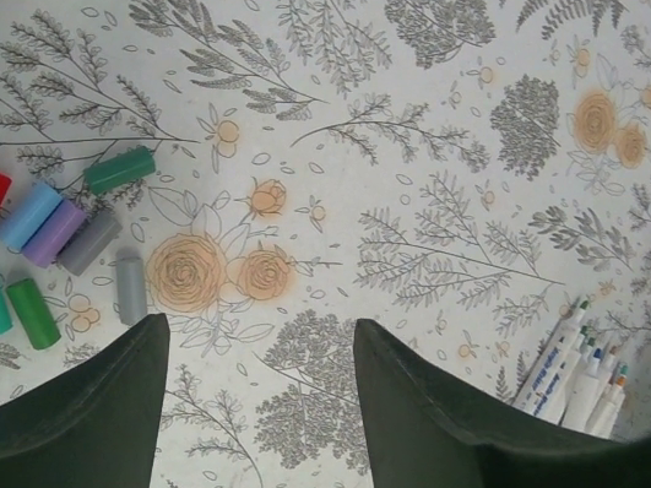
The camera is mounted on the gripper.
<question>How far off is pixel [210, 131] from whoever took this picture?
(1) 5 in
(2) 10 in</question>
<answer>2</answer>
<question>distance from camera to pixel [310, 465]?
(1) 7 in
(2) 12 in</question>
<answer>2</answer>
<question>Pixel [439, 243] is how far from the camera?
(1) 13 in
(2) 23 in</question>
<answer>1</answer>
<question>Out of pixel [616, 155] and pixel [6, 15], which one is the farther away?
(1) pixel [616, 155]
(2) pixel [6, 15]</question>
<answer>1</answer>
